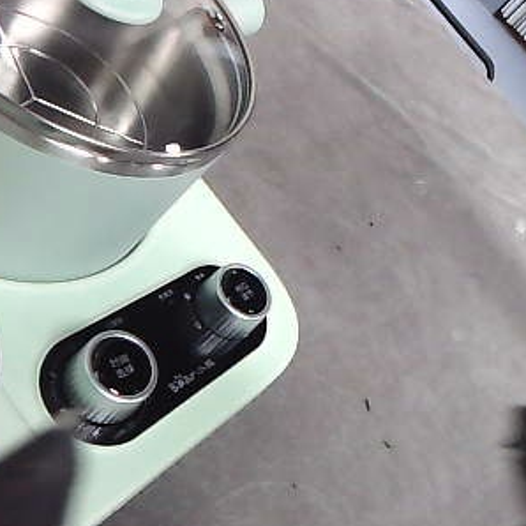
Within the frame, could more equal-width items be lined up side by side to the right of the knob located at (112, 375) than to its left?
=> yes
Hooking the knob and towing it leftward across the picture would take it which way, toward the centre or away from the centre?
=> away from the centre
